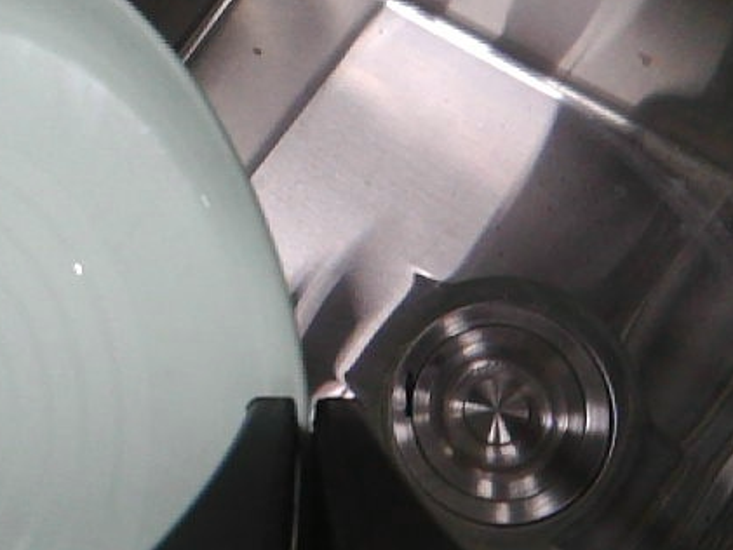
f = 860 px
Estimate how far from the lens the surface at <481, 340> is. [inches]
18.4 inches

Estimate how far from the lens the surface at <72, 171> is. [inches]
6.3 inches

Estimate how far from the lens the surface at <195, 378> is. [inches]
6.0 inches

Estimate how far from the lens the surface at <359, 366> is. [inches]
18.8 inches

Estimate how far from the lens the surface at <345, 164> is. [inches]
20.1 inches

